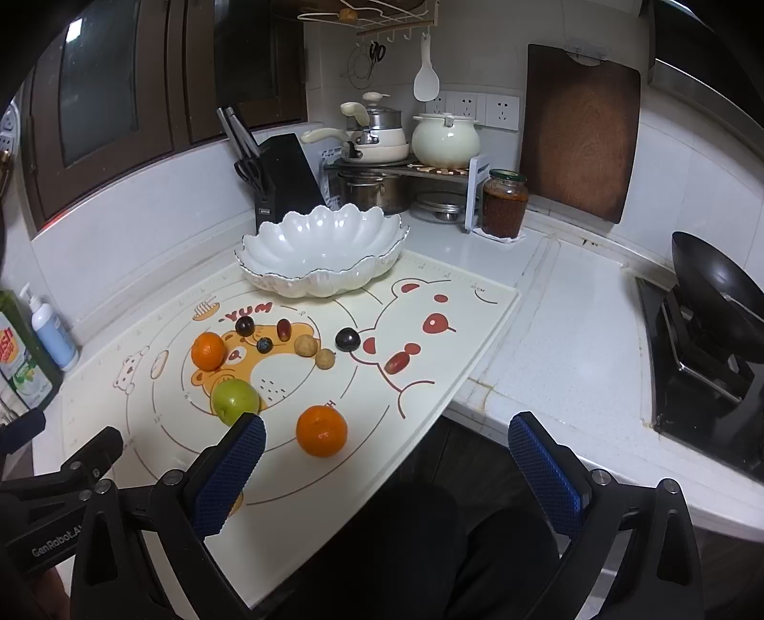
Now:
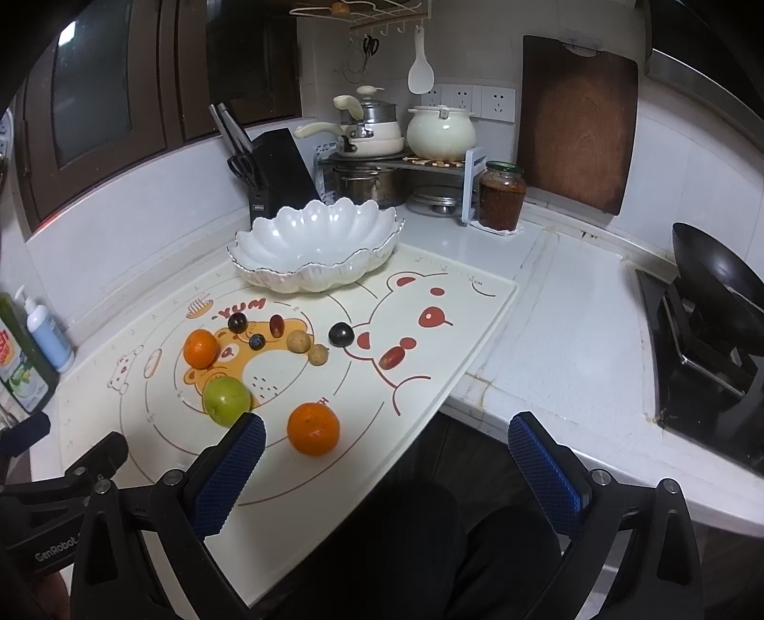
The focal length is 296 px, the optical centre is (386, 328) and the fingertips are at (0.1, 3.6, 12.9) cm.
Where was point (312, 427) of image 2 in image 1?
[321, 429]
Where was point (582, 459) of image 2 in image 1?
[581, 460]
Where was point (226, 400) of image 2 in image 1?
[235, 402]
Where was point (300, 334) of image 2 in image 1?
[307, 338]
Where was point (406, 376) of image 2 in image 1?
[410, 380]
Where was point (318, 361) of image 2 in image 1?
[325, 365]
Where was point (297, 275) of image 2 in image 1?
[305, 281]
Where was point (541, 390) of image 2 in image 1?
[542, 393]
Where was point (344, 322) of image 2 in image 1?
[350, 327]
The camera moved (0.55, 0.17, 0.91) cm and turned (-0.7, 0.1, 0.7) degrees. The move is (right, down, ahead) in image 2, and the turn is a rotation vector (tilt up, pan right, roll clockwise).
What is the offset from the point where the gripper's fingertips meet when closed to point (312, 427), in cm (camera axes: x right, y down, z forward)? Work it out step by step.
In image 1: (321, 429)
Lens distortion: small
With the camera's turn undone = (321, 429) rotated by (0.7, -0.1, -0.7) degrees = (322, 426)
Parallax in x = 322 - 312 = 10 px
Pixels from centre = 322 - 386 = -64 px
Depth = (focal length · move right - pixels from centre · move ahead) / parallax = (296 · 0.55 - (-64) · 0.91) / 10 = (162.8 - (-58.24)) / 10 = 221.04 / 10 = 22.1 cm
Right of the camera ≈ -5.9 cm
Down from the camera ≈ 7.9 cm
From the fingertips = (right, down, depth) - fingertips = (-5.9, 7.9, 22.1) - (0.1, 3.6, 12.9) = (-6.0, 4.3, 9.2) cm
Is that point where the fingertips would close? no
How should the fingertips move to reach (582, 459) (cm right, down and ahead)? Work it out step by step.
In image 1: (581, 460)
Lens distortion: too large to triangulate
Depth by eye ≈ 21.8 cm
Right of the camera ≈ 18.9 cm
Down from the camera ≈ 12.7 cm
From the fingertips = (right, down, depth) - fingertips = (18.9, 12.7, 21.8) - (0.1, 3.6, 12.9) = (18.8, 9.1, 8.9) cm
Is that point where the fingertips would close? no
